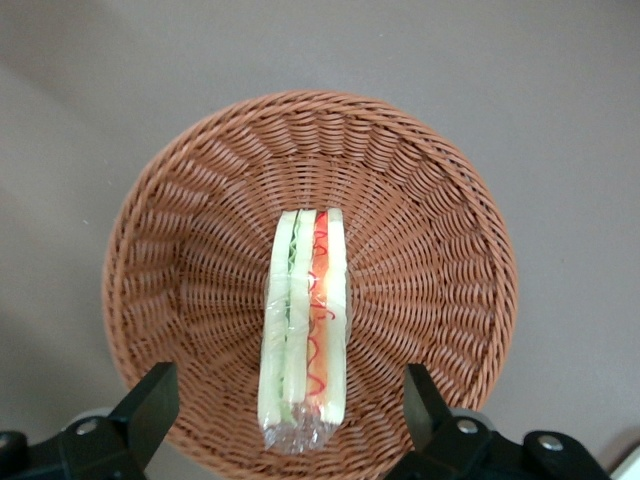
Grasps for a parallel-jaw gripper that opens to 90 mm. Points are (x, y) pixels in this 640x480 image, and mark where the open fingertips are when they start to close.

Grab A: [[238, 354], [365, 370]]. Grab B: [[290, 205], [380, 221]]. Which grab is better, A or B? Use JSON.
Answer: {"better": "A", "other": "slips"}

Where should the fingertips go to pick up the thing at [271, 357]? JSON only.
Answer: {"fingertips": [[248, 344], [358, 370]]}

